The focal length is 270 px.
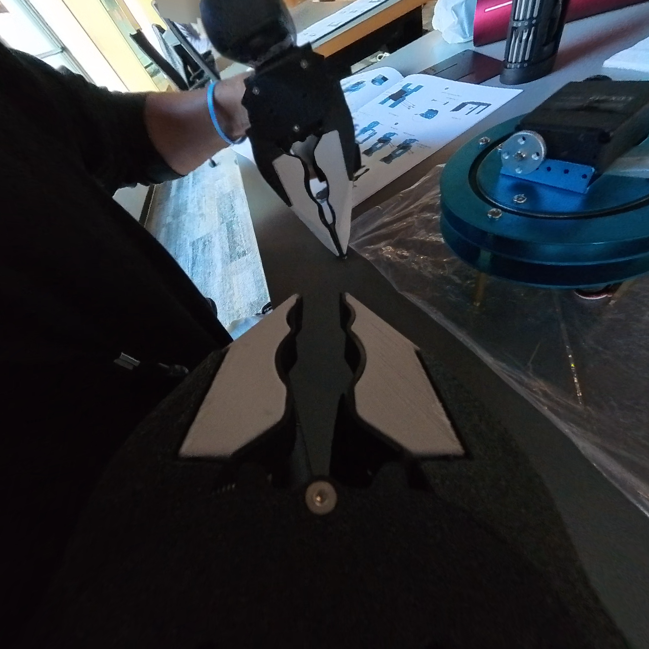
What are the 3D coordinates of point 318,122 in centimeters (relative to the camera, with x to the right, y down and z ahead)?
(-0.5, -16.7, 22.6)

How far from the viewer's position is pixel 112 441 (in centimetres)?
17.4

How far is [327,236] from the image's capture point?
0.838ft

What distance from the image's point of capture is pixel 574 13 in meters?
0.363

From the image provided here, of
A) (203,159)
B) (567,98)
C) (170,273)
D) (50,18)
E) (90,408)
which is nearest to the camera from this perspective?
(567,98)

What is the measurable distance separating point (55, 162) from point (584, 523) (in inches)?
15.58

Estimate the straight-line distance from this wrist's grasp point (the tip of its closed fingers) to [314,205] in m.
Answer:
0.132

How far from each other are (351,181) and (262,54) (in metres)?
0.103

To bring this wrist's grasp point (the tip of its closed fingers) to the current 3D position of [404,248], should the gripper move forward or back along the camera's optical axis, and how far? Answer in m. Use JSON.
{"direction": "forward", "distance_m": 0.094}

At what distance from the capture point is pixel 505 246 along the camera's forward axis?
0.440ft

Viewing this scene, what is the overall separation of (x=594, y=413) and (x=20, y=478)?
11.33 inches

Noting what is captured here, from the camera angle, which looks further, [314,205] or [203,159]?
[203,159]

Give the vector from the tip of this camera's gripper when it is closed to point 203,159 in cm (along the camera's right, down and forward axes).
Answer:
(-15.7, -20.1, 20.3)

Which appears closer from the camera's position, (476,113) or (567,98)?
(567,98)

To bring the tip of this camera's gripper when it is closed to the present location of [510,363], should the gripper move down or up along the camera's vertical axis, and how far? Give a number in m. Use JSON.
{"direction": "down", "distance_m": 0.039}

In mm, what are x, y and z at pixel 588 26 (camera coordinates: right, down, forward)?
(344, -388, 354)

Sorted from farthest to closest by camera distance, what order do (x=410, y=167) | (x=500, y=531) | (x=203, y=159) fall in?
(x=203, y=159)
(x=410, y=167)
(x=500, y=531)

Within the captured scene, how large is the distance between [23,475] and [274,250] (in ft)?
0.848

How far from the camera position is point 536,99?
30.4 cm

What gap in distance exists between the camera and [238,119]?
29.6cm

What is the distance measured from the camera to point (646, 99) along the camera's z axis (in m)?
0.111

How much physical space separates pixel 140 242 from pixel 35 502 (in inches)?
8.43

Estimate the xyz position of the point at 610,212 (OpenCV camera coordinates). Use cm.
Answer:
(12.4, -4.9, 11.8)

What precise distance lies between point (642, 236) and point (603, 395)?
83 mm

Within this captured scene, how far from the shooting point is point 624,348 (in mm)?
151

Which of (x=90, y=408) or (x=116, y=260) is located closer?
(x=90, y=408)

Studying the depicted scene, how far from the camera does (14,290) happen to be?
0.484 feet
